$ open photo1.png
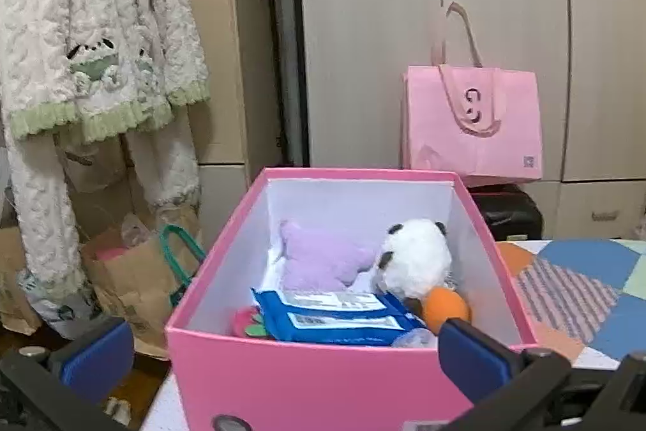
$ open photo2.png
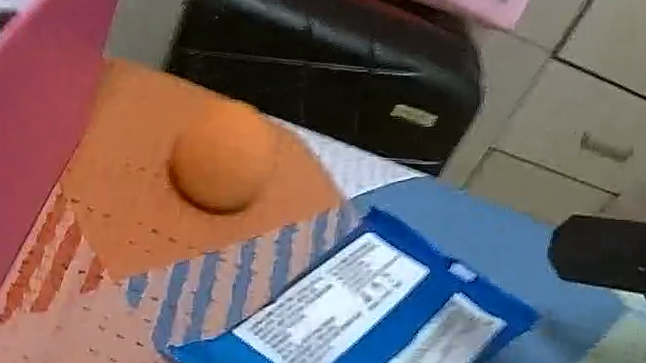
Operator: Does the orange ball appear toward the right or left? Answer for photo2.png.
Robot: left
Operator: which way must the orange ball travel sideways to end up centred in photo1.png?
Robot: left
